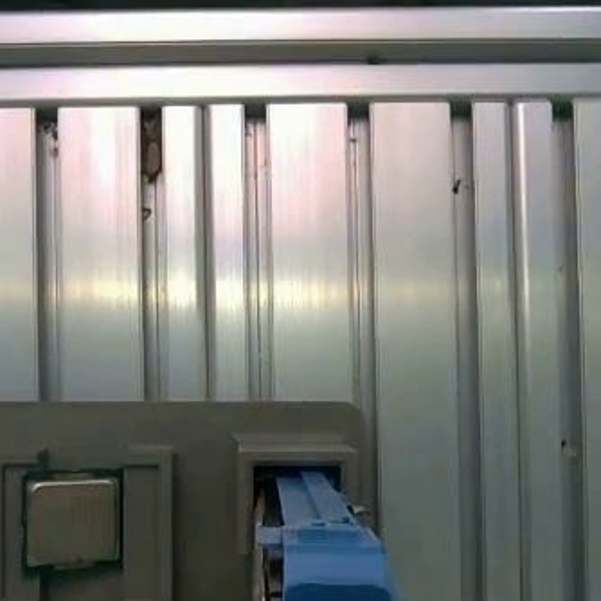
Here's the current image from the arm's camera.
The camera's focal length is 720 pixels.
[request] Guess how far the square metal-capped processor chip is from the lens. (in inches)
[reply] Seen from the camera, the square metal-capped processor chip lies at a depth of 10.0 in.
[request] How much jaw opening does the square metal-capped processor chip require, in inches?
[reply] Side to side, the width of the square metal-capped processor chip is about 1.3 in.
